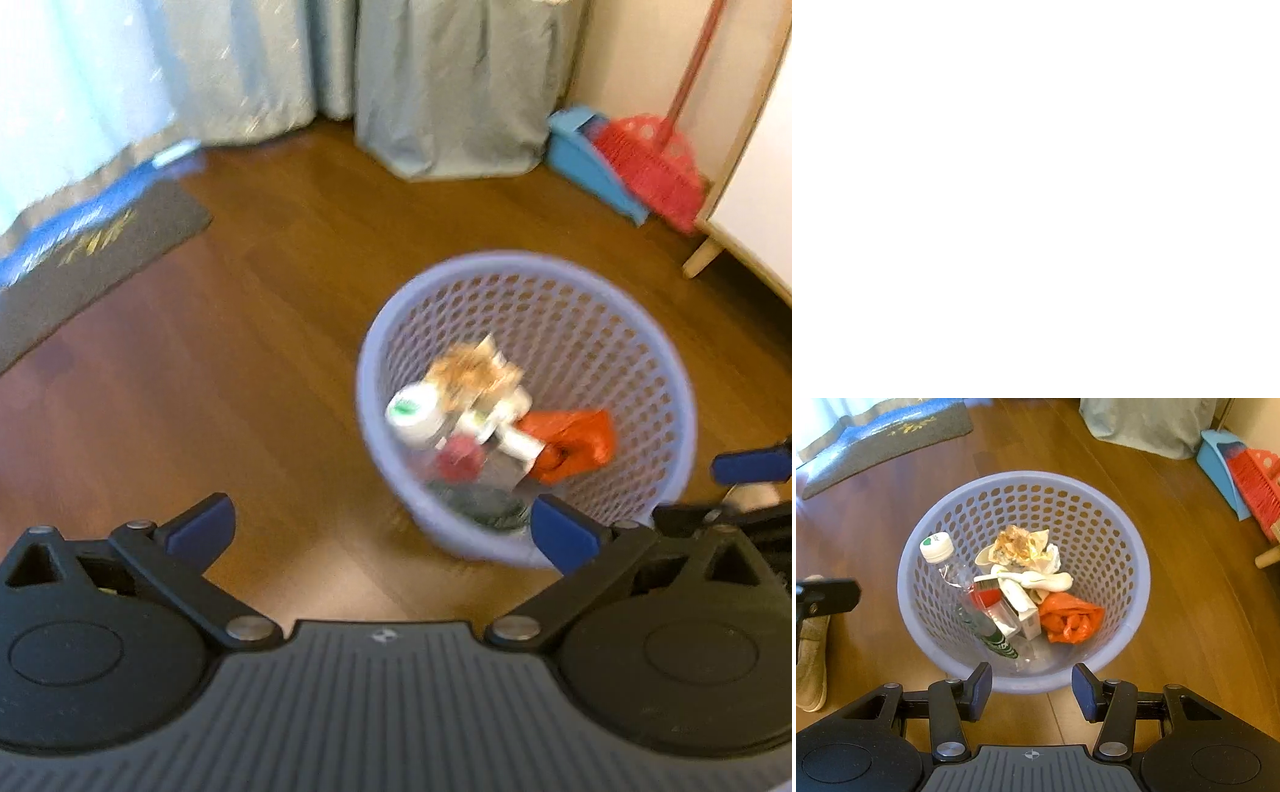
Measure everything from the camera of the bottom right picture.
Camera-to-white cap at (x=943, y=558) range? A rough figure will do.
27cm.

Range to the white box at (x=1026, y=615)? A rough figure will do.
32cm.

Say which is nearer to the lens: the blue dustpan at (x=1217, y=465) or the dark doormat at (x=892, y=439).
The blue dustpan.

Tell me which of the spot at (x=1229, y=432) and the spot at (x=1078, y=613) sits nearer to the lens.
The spot at (x=1078, y=613).

